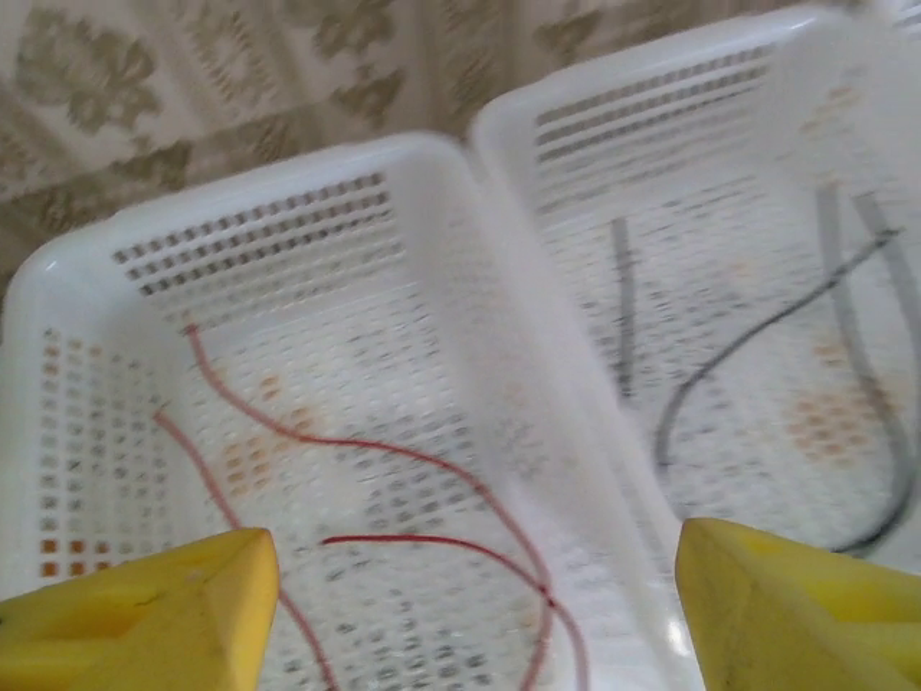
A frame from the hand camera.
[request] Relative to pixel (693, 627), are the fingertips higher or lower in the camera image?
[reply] The fingertips are higher in the camera image.
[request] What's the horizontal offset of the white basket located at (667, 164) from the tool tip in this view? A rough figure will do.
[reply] About 15 cm to the right.
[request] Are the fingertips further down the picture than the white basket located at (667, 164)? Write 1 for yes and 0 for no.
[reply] 1.
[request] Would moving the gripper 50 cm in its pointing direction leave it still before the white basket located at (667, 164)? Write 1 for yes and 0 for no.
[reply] 0
